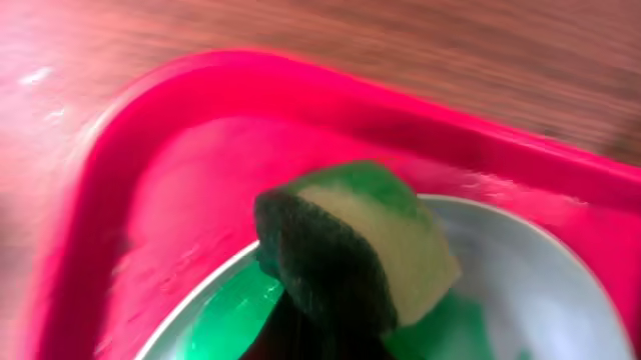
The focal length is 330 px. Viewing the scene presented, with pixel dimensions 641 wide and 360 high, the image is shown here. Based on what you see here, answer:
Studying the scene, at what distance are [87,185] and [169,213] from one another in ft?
0.08

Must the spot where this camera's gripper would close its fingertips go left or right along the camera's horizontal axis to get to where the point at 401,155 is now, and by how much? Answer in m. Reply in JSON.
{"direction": "right", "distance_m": 0.030}

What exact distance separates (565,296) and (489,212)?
50 millimetres

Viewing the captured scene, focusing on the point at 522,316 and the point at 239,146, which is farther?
the point at 522,316

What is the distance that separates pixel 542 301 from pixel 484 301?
2.5cm

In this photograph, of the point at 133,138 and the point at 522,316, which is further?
the point at 522,316

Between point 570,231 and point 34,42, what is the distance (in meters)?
0.20

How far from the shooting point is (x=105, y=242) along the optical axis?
0.09 m

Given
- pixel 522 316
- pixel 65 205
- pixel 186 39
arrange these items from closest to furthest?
pixel 65 205 → pixel 186 39 → pixel 522 316

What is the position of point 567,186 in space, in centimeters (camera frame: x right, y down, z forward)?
(10.0, 0.2, 13.0)

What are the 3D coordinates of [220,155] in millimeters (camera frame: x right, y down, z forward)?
(-32, -8, 103)

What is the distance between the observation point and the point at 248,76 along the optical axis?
8.9 centimetres

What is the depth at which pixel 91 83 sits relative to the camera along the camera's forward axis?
0.10 m

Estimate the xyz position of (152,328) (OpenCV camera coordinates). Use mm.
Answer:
(-52, 45, 99)

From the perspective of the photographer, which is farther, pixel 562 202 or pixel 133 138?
pixel 562 202

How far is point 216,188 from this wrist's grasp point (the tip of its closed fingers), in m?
0.05

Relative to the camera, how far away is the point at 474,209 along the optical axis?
116mm

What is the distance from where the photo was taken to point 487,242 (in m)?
0.12

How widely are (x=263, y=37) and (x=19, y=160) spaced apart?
81 mm

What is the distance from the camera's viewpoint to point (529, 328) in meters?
0.13

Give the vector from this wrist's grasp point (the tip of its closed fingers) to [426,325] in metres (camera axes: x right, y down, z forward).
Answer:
(0.039, 0.018, 0.021)

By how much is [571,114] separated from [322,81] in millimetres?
119

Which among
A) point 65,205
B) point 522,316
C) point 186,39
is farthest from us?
point 522,316

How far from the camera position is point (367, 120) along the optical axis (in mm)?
105

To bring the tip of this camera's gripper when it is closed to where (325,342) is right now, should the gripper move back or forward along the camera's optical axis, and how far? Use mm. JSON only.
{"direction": "back", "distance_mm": 25}

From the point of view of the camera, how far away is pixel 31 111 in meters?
0.09

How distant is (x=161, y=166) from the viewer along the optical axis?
0.10 m
